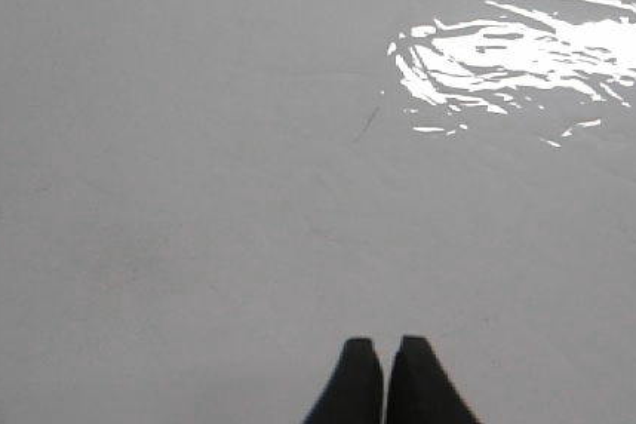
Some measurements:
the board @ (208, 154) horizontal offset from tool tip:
6.6 centimeters left
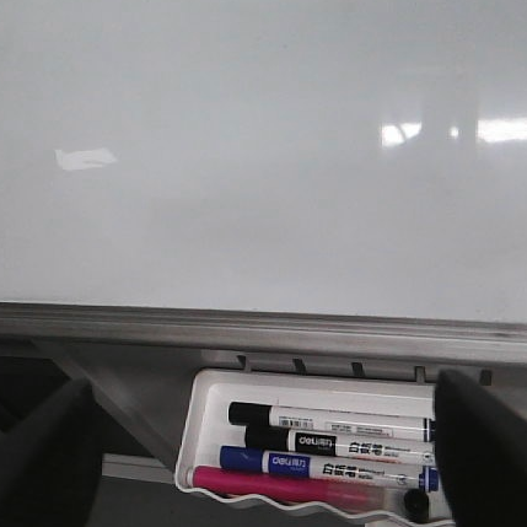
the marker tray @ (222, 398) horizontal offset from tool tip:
2.7 centimeters left
